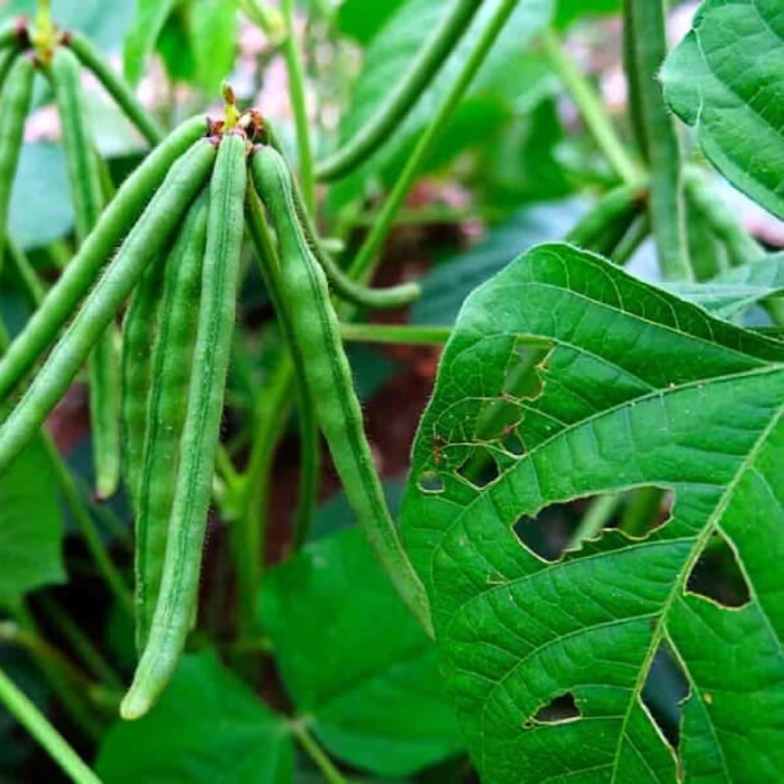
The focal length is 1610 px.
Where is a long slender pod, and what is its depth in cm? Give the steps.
Location: (197, 427)
Edge pixels: (140, 715), (239, 135)
Size in pixels = √((239 − 140)² + (715 − 135)²) = 588 px
Physical size ≈ 9.8 cm
Depth = focal length × physical size ÷ size in pixels = 1610 × 9.8 ÷ 588 = 26.8 cm
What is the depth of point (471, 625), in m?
0.268
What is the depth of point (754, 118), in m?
0.274
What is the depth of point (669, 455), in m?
0.263
